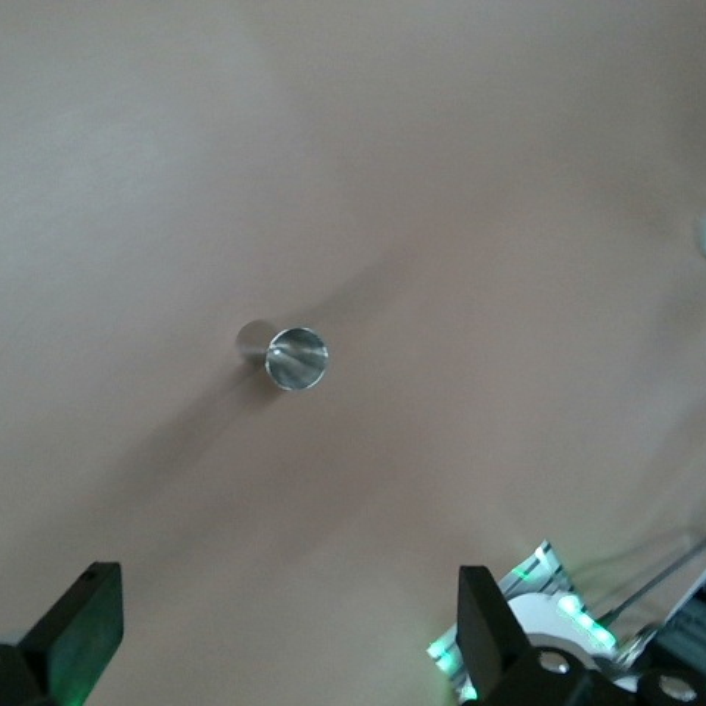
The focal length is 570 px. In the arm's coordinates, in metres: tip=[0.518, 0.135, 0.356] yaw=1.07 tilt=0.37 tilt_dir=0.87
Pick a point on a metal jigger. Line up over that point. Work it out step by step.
Metal jigger: at (291, 356)
Spot straight below the gripper: (169, 371)
Gap right in the picture ≈ 0.079 m
Gap up in the picture ≈ 0.023 m
Picture right, in the arm's axes = (cos(yaw), sin(yaw)) = (cos(1.07), sin(1.07)) = (0.480, 0.877)
Picture up, in the arm's axes = (-sin(yaw), cos(yaw)) = (-0.877, 0.480)
Move = gap right × picture right + gap up × picture up = 0.079 × (0.480, 0.877) + 0.023 × (-0.877, 0.480) = (0.018, 0.080) m
Goal = tip + move = (0.518, 0.135) + (0.018, 0.080) = (0.536, 0.215) m
Distance to move = √(0.018² + 0.080²) = 0.082 m
Already lined up (within 0.02 m)? 0.082 ≥ 0.02, so no
